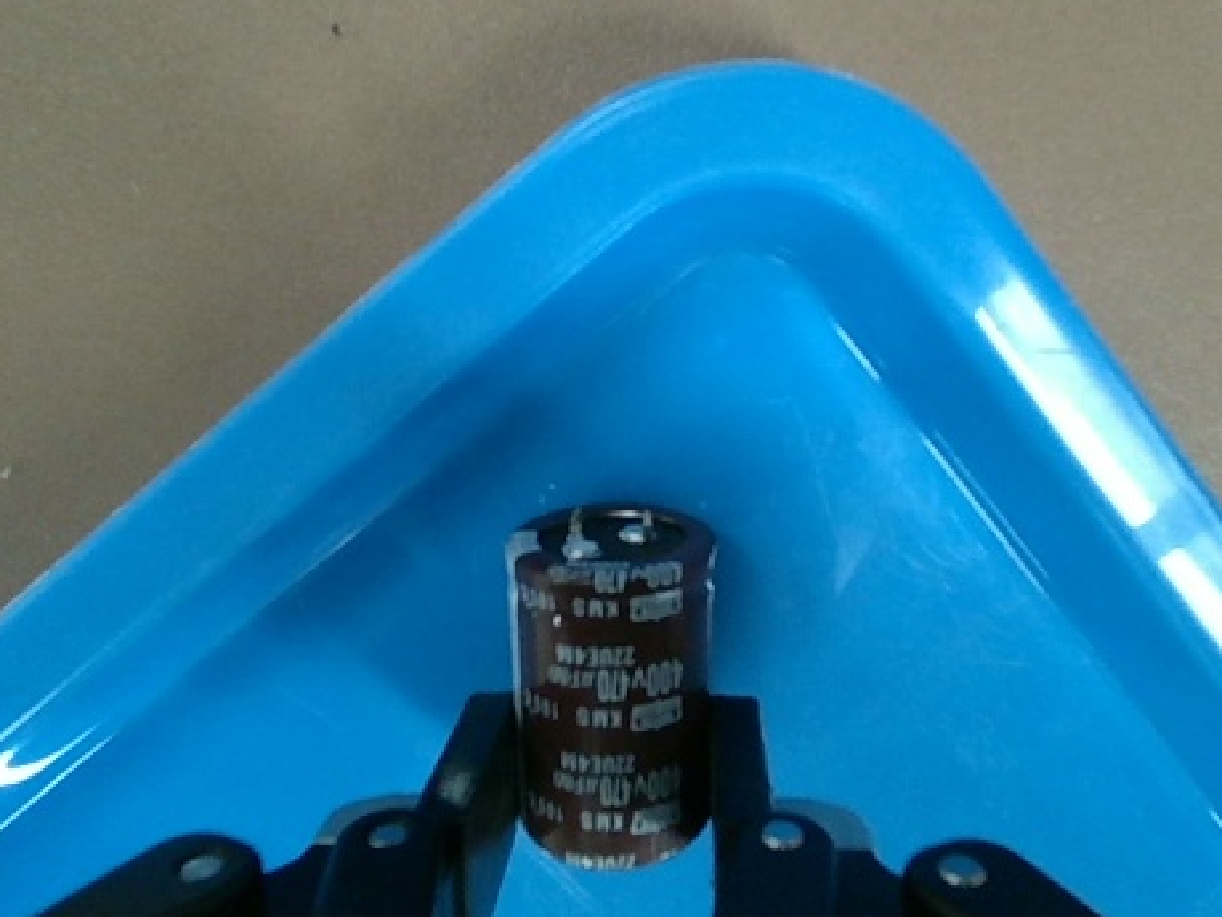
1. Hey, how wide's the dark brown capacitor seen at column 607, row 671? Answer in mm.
28 millimetres
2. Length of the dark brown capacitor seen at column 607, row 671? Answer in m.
0.053 metres
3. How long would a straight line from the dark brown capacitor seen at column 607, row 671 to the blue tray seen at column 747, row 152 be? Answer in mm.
72 millimetres
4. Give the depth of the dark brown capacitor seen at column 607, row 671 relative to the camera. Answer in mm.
142 millimetres
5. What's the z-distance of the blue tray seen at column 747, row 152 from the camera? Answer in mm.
123 millimetres
